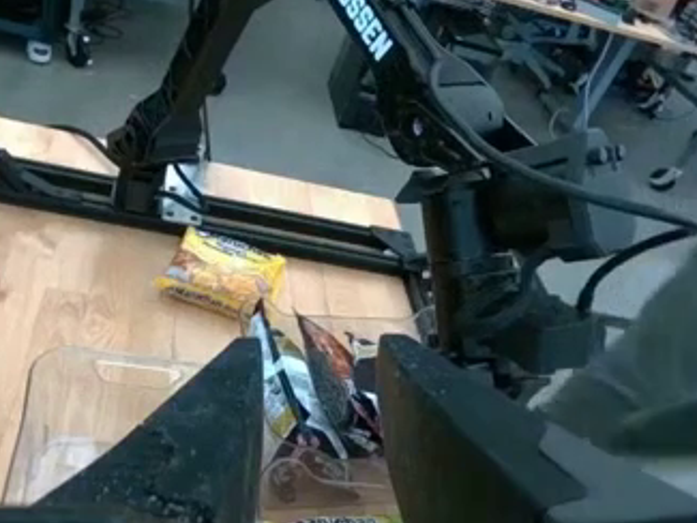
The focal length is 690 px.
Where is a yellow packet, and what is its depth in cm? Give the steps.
Location: (219, 275)
Edges: (173, 258), (275, 292)
Size in pixels = √((275 − 173)² + (292 − 258)²) = 108 px
True size ≈ 12.1 cm
Distance from the camera = focal length × true size / size in pixels = 690 × 12.1 / 108 = 77.3 cm
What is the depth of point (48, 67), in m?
2.808
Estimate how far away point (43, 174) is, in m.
0.864
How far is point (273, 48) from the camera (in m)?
3.626
